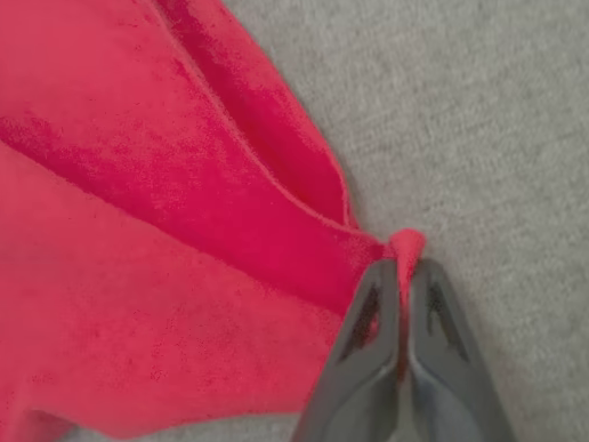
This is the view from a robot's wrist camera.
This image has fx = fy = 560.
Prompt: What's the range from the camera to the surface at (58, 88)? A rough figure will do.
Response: That's 165 mm.

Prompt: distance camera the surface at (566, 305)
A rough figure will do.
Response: Close to 89 mm.

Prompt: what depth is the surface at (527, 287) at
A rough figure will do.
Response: Roughly 93 mm.

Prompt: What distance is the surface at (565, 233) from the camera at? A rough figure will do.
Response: Somewhere near 92 mm.

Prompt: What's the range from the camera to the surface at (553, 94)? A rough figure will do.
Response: About 100 mm.

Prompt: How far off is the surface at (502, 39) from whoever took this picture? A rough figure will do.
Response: Its depth is about 108 mm.

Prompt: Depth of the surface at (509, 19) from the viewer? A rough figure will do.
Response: The camera is 108 mm from the surface at (509, 19).

